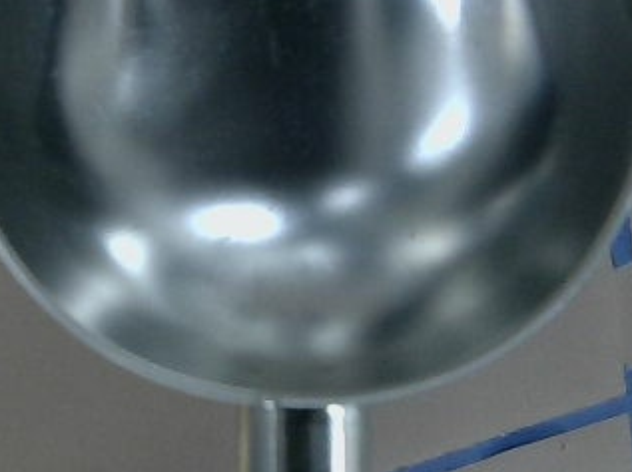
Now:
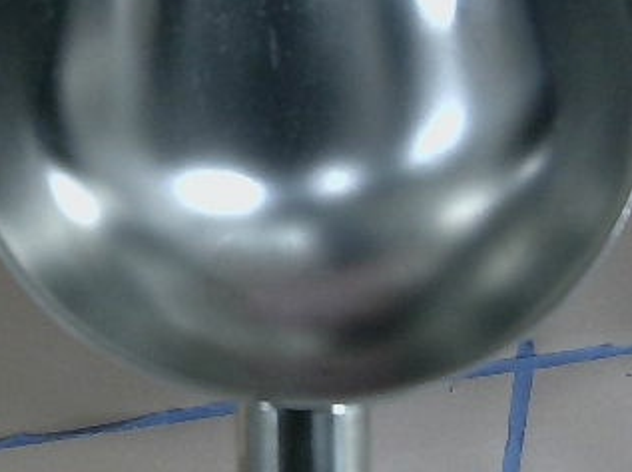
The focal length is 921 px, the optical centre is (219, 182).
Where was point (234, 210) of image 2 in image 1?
moved
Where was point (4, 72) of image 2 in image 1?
on the gripper
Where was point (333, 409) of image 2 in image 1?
on the gripper
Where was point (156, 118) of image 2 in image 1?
moved
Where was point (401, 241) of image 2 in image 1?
moved
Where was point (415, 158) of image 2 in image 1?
moved
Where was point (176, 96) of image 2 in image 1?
moved
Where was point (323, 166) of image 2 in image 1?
moved
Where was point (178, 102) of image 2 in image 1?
moved
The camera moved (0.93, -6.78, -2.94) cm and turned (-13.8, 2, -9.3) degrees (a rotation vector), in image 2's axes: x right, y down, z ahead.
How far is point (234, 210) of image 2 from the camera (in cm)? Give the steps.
Match in image 1: it moved, so can't triangulate
Depth by eye ≈ 10.0 cm
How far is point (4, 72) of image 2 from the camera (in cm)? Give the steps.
Match in image 1: it moves with the camera, so can't triangulate
Depth by eye ≈ 11.1 cm
